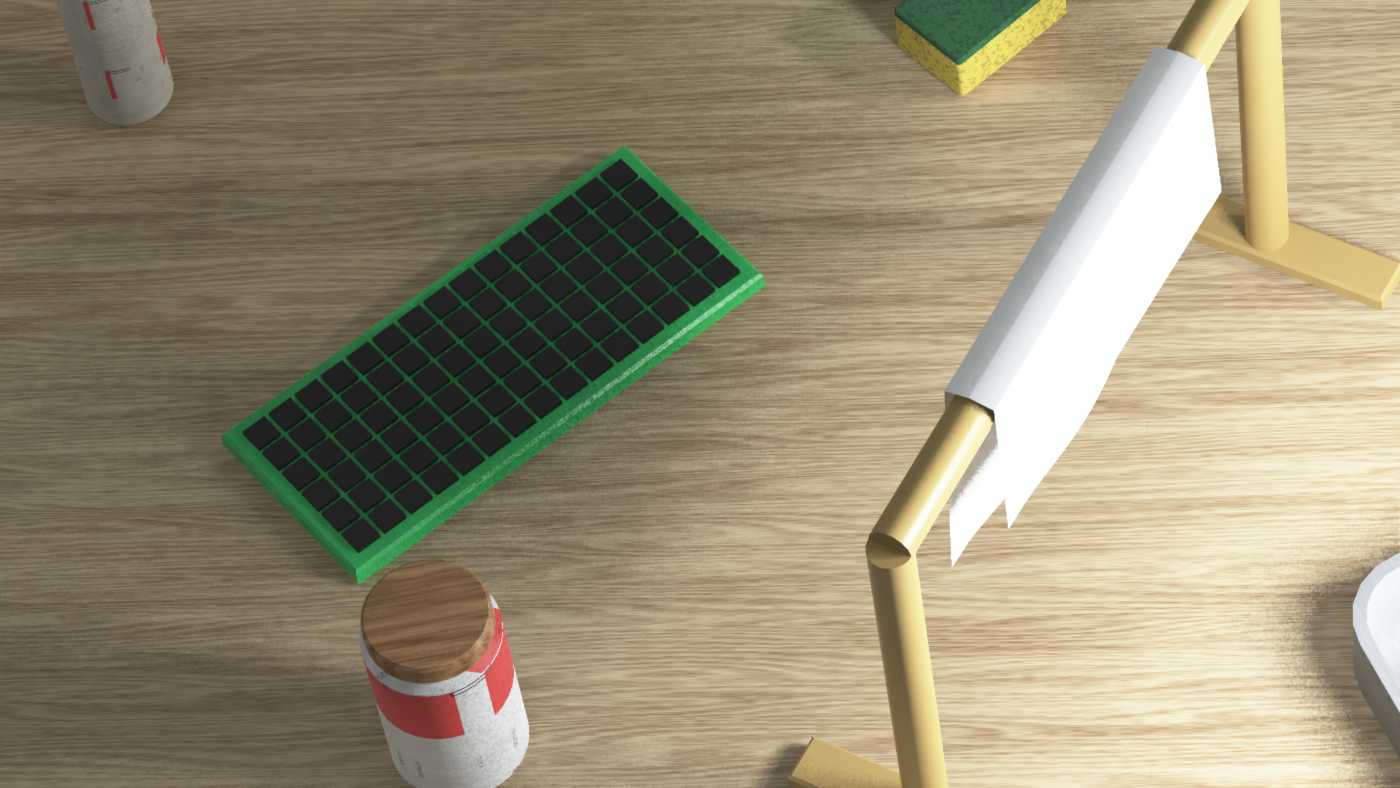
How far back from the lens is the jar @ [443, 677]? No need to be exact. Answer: It's roughly 10 ft from the lens.
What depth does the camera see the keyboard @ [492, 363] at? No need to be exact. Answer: That's 11 ft.
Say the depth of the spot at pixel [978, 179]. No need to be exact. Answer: Approximately 11 ft.
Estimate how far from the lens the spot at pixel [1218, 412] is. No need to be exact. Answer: It's roughly 11 ft from the lens.
